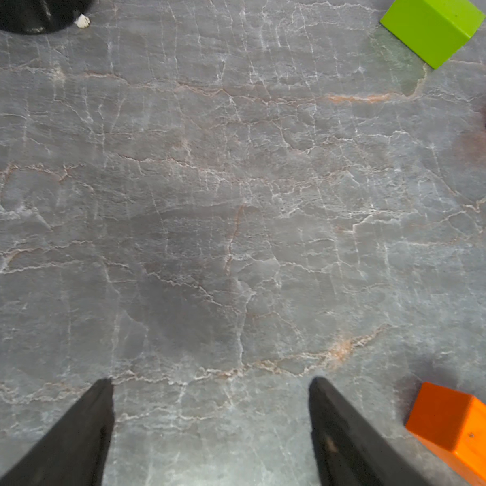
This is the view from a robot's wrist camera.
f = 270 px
fingertip-to-orange brick at [451, 422] lateral offset (metres; count right as positive): 0.126
gripper advance to level with the orange brick at [451, 422] (metres): 0.023
